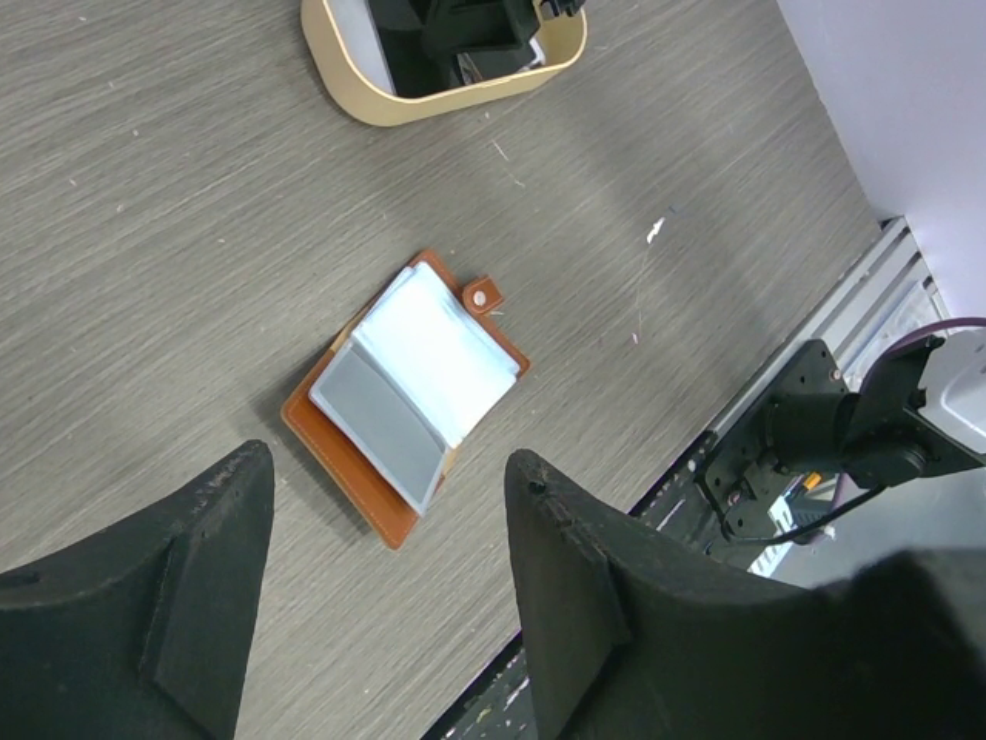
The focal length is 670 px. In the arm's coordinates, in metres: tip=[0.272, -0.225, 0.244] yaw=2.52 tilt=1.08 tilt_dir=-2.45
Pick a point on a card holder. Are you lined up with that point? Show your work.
Card holder: at (381, 504)
Going straight down, the gripper lands at: (203, 466)
Gap right in the picture: about 0.089 m
Gap up in the picture: about -0.019 m
Picture right, in the arm's axes = (cos(yaw), sin(yaw)) = (cos(2.52), sin(2.52)) = (-0.813, 0.582)
Picture up, in the arm's axes = (-sin(yaw), cos(yaw)) = (-0.582, -0.813)
Move = gap right * picture right + gap up * picture up = 0.089 * (-0.813, 0.582) + (-0.019) * (-0.582, -0.813) = (-0.061, 0.067) m
Target = tip + move = (0.272, -0.225) + (-0.061, 0.067) = (0.211, -0.158) m
Length of the move = sqrt((-0.061)^2 + 0.067^2) = 0.091 m
Lined up (within 0.02 m)? 0.091 >= 0.02, so no
